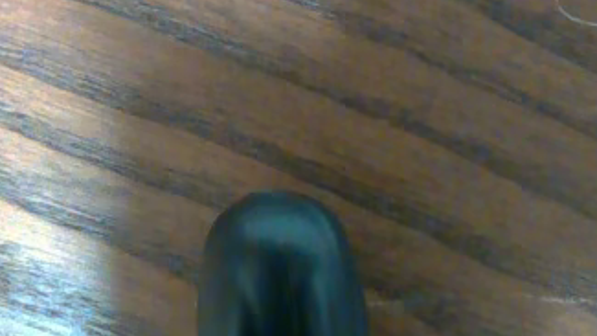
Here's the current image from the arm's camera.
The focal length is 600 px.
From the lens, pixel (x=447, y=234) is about 9.2 centimetres away.
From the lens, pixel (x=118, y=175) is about 9.2 centimetres away.
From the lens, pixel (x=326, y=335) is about 8.0 centimetres away.
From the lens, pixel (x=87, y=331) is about 9.4 centimetres away.
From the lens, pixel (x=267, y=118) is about 9.1 centimetres away.
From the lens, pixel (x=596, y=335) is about 9.3 centimetres away.
